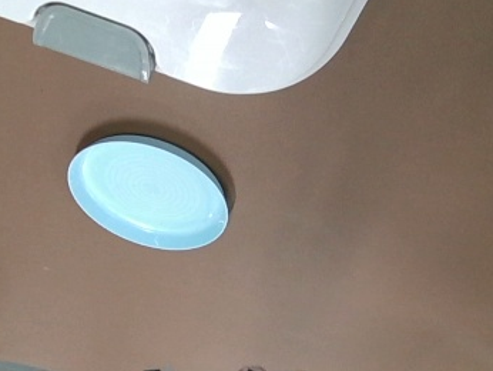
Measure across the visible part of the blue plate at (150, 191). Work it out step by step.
True span: about 18.8 cm
Edges: (69, 165), (229, 218)
Apparent span = sqrt((229 - 69)^2 + (218 - 165)^2) = 169 px
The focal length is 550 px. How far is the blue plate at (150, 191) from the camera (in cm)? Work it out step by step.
Distance = focal length * true span / apparent span = 550 * 18.8 / 169 = 61.2 cm
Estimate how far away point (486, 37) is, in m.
0.406
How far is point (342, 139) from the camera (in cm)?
51.6
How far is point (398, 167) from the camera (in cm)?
52.9
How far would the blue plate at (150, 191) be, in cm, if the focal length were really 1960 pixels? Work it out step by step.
Distance = focal length * true span / apparent span = 1960 * 18.8 / 169 = 218.0 cm
